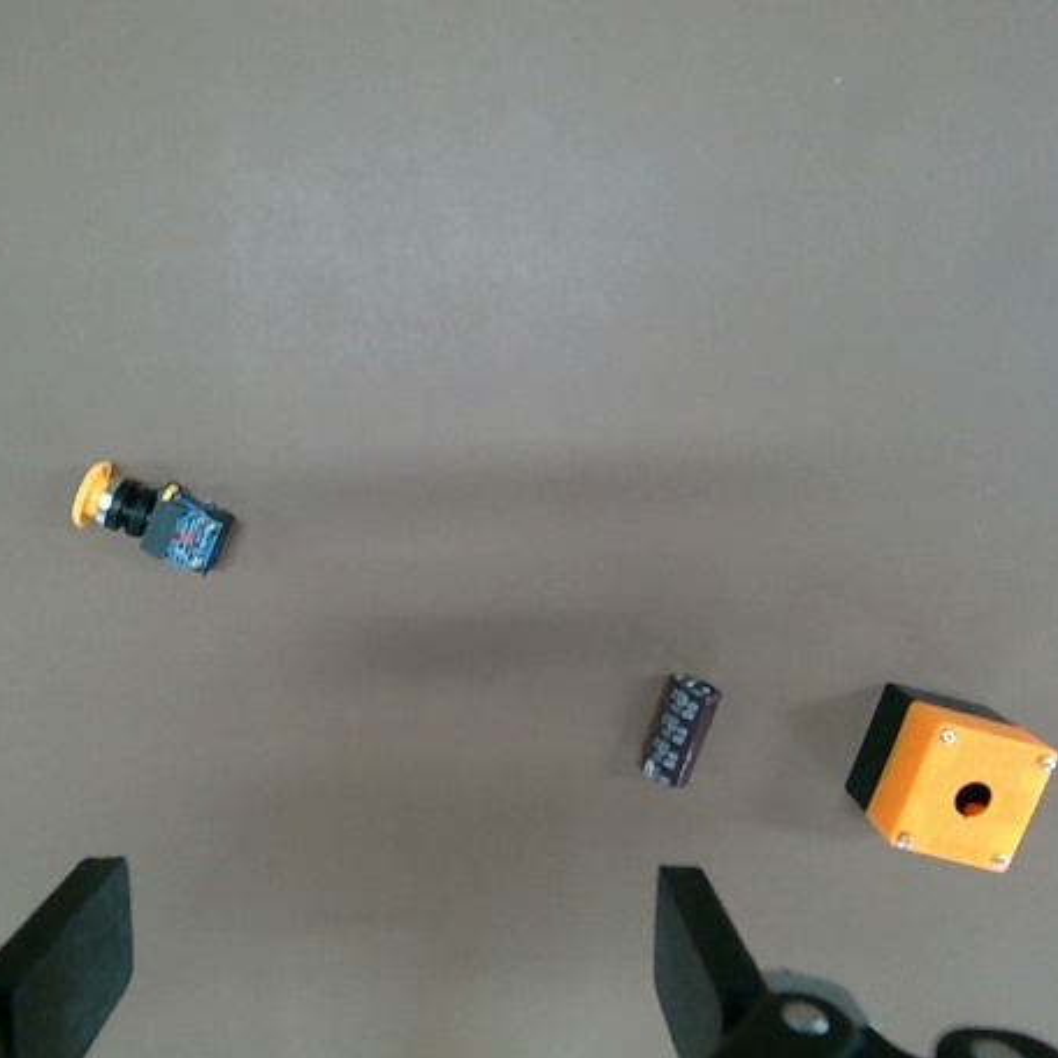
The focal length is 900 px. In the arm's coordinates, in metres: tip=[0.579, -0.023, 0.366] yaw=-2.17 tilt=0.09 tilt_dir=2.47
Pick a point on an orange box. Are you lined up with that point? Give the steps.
Orange box: at (954, 778)
Going straight down, the gripper lands at: (439, 536)
Error right in the picture ≈ 0.283 m
Error up in the picture ≈ -0.127 m
Picture right, in the arm's axes = (cos(yaw), sin(yaw)) = (cos(-2.17), sin(-2.17)) = (-0.564, -0.826)
Picture up, in the arm's axes = (-sin(yaw), cos(yaw)) = (0.826, -0.564)
Move = error right × picture right + error up × picture up = 0.283 × (-0.564, -0.826) + (-0.127) × (0.826, -0.564) = (-0.265, -0.162) m
Goal = tip + move = (0.579, -0.023) + (-0.265, -0.162) = (0.314, -0.185) m
Distance to move = √((-0.265)² + (-0.162)²) = 0.311 m
Lined up (within 0.02 m)? 0.311 ≥ 0.02, so no
